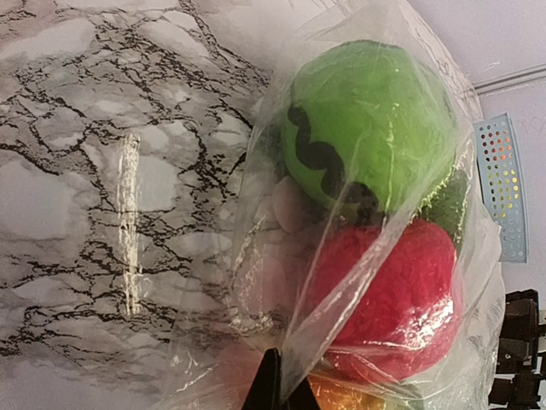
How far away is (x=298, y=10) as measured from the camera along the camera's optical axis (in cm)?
16.6

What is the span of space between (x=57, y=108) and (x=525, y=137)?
913 mm

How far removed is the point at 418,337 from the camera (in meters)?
0.089

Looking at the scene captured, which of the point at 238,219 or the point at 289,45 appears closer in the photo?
the point at 238,219

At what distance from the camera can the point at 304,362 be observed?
3.08 inches

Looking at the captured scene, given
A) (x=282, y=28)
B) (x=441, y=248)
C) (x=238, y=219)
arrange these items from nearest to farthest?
1. (x=441, y=248)
2. (x=238, y=219)
3. (x=282, y=28)

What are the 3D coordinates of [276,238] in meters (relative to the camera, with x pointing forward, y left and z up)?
(0.117, 0.001, -0.011)

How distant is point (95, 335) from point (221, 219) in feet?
0.220

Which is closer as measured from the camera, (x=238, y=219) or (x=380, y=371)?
(x=380, y=371)

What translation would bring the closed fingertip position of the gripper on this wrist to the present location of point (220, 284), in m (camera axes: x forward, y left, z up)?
(0.020, 0.025, 0.023)

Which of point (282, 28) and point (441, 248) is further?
point (282, 28)

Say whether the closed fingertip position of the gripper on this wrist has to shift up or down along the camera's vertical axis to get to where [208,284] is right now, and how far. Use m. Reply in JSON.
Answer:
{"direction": "up", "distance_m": 0.024}

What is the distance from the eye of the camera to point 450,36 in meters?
0.450

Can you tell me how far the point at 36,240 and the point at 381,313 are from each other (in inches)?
4.62

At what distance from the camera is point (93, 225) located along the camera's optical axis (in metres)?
0.085

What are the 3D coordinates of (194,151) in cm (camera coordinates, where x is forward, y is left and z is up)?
(11.2, 3.4, 2.4)

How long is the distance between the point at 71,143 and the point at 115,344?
0.073 metres

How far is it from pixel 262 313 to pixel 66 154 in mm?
99

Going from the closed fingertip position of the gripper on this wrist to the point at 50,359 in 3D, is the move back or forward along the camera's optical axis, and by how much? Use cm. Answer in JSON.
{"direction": "back", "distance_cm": 2.6}

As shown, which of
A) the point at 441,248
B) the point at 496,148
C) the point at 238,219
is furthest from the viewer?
the point at 496,148

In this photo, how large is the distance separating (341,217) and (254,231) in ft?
0.134

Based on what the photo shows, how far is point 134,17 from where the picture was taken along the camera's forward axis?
0.096 m

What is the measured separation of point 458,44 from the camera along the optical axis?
47.6 centimetres

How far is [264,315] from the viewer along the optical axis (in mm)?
117

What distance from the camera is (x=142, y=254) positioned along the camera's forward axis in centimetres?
9.5

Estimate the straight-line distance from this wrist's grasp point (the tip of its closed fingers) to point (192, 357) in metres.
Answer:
0.036

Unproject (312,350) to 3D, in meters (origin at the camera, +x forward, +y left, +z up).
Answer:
(0.082, -0.011, -0.043)
